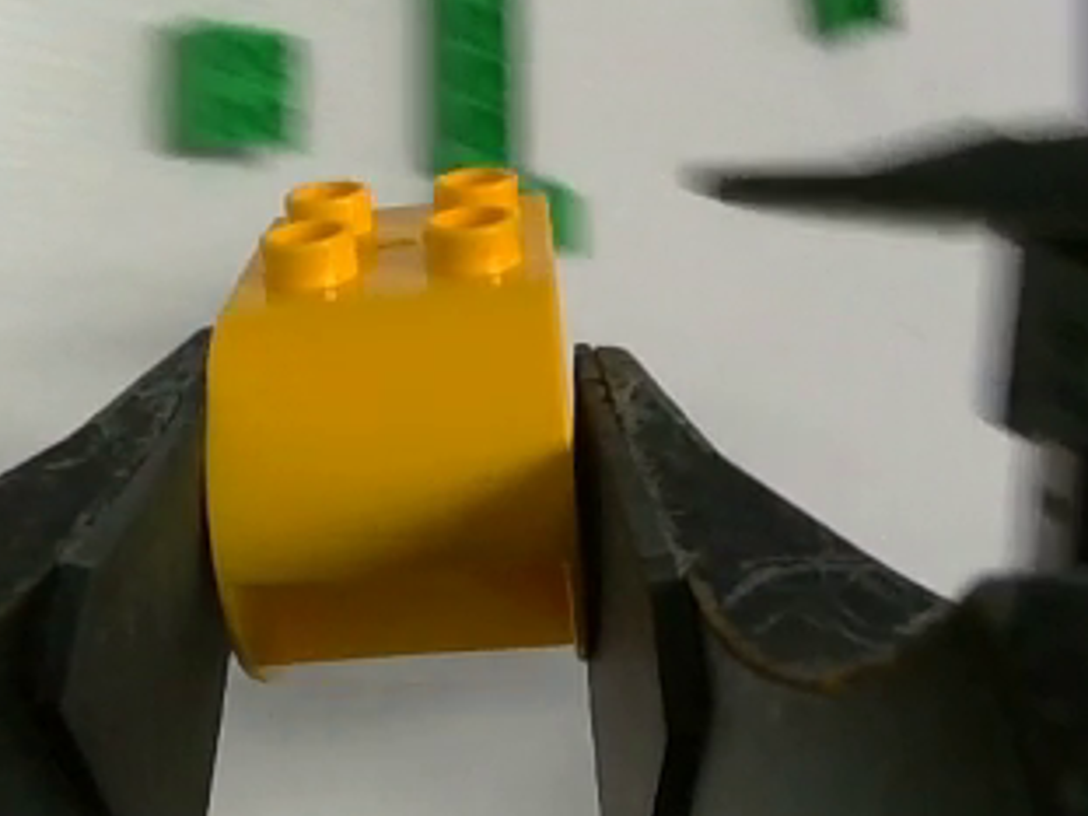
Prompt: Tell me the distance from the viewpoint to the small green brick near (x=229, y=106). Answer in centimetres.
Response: About 35.6 centimetres.

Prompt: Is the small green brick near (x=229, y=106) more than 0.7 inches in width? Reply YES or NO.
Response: YES

